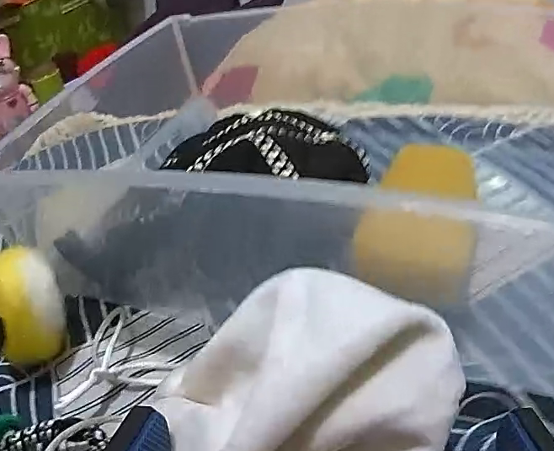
more distant of the surface at (13, 365) / the surface at (202, 265) = surface at (13, 365)
the bin at (344, 225) z distance from camera (mm) = 128
white drawstring pouch (x, y) = (319, 426)
